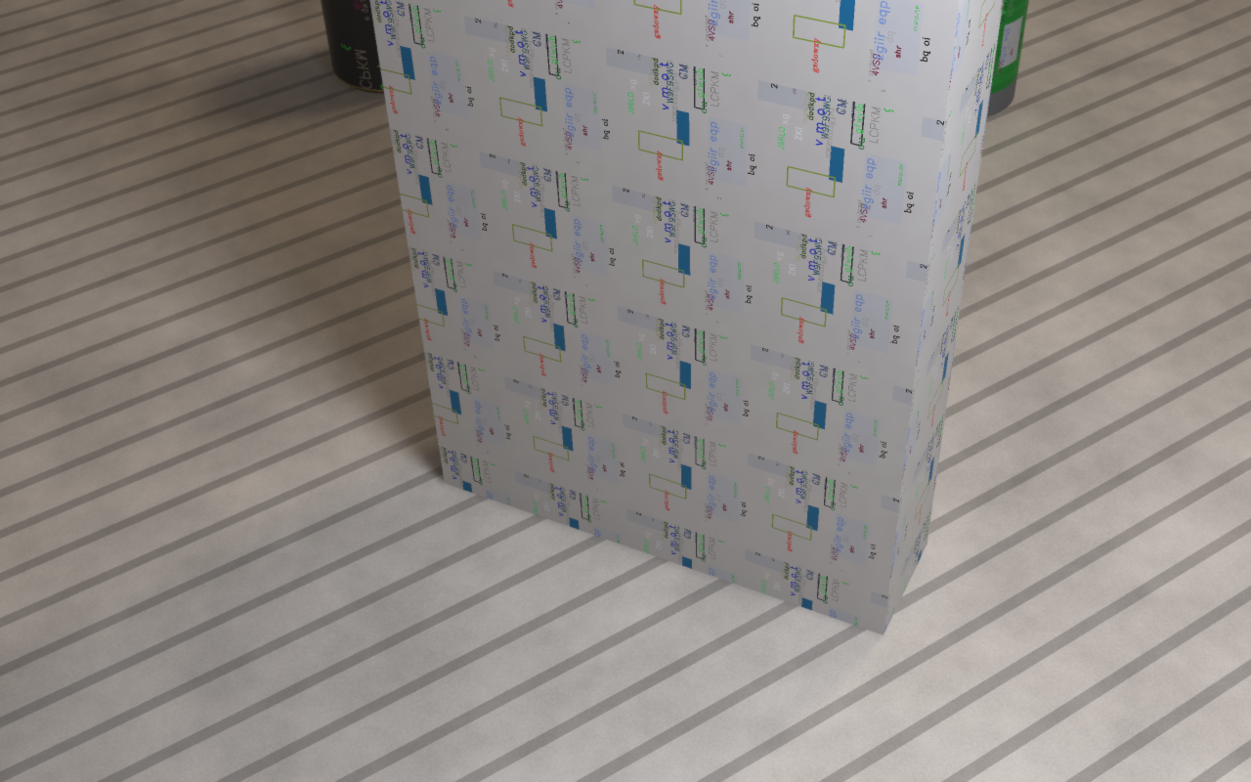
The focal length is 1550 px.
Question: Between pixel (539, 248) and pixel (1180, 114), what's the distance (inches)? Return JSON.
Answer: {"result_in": 19.0}

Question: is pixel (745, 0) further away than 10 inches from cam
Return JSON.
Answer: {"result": true}

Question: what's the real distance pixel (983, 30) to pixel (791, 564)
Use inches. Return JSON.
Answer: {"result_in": 9.0}

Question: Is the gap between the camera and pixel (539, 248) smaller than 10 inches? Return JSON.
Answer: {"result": false}

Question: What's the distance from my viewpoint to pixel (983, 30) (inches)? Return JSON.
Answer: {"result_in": 18.3}

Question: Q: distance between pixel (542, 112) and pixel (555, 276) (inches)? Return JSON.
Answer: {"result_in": 2.7}

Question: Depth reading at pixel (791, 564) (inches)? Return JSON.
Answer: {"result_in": 23.8}

